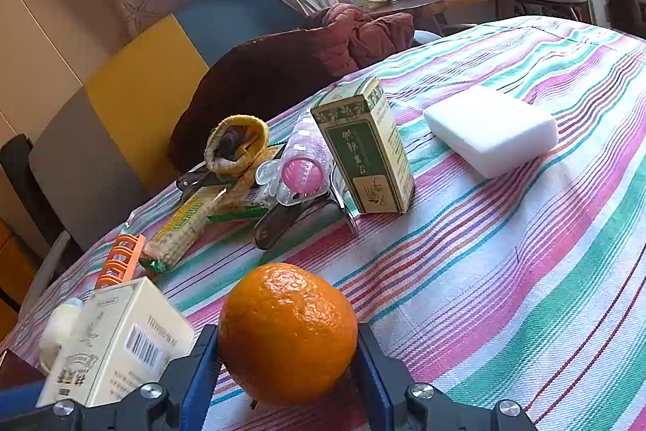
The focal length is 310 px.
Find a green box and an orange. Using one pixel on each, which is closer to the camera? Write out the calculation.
Green box: pixel (361, 147), depth ≈ 14.6 cm
Orange: pixel (287, 333), depth ≈ 9.1 cm
Compare the depths: 9.1 < 14.6
Closer: orange
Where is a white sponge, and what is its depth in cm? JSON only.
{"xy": [487, 127], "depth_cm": 13.7}
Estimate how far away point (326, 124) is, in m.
0.146
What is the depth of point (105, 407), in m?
0.070
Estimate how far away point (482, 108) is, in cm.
15.3
